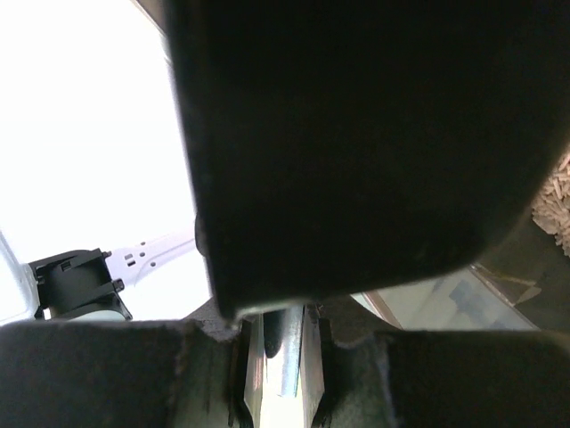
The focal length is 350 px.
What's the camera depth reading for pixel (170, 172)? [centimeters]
72.1

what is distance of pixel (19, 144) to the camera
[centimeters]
60.3

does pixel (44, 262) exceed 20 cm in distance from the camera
yes

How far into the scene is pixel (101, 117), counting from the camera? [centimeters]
63.2

